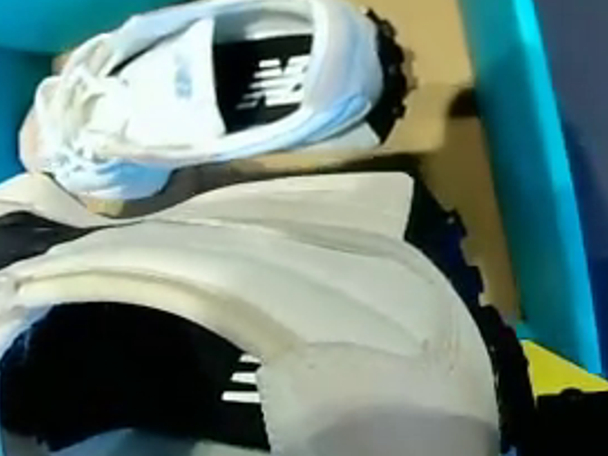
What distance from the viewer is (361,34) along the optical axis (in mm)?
203

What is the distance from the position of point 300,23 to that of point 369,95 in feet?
0.222

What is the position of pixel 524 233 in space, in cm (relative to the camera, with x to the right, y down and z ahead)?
(12.0, 0.5, 23.8)

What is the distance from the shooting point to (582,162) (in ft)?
0.928

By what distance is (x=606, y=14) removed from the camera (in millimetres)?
260

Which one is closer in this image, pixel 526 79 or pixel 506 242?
pixel 526 79

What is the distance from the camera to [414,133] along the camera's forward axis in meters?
0.302

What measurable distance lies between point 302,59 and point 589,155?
20.7 centimetres

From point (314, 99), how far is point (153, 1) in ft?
0.627

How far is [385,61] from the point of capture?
230 millimetres

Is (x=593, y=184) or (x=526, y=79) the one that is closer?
(x=526, y=79)

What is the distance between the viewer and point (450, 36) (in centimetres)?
28.6

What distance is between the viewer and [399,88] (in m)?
0.286

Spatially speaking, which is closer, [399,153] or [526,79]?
[526,79]

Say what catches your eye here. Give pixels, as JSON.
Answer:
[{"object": "box", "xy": [513, 72]}]

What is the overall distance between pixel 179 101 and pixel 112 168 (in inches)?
2.99

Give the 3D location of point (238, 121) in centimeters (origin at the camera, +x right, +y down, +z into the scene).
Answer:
(-4.3, -6.3, 28.5)

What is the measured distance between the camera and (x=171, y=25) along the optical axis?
0.236m
